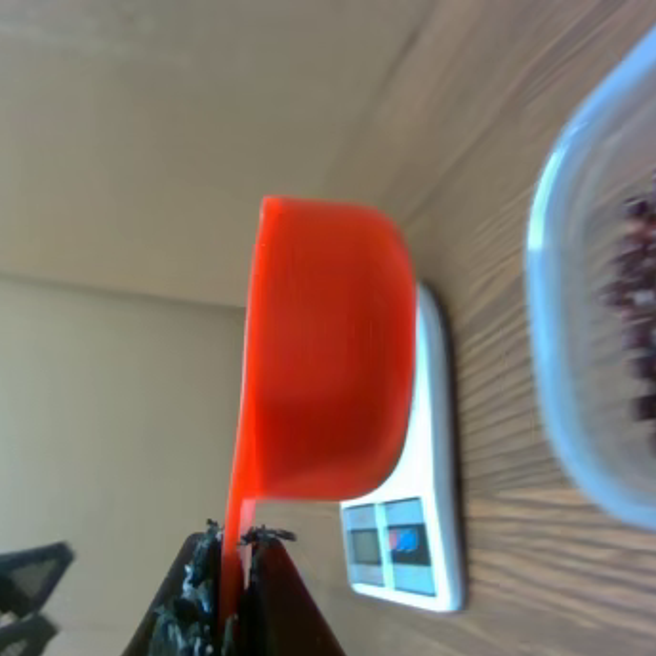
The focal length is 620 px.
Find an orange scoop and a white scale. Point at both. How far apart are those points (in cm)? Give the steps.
Orange scoop: at (325, 407), depth: about 10.4 cm
White scale: at (401, 521), depth: about 38.5 cm
Difference in the image plane: about 13.1 cm
Depth difference = 38.5 - 10.4 = 28.1 cm
Total distance = sqrt(difference in the image plane^2 + depth difference^2) = sqrt(13.1^2 + 28.1^2) = 31.0 cm
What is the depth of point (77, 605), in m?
1.117
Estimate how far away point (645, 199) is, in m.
0.176
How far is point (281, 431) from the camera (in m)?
0.104
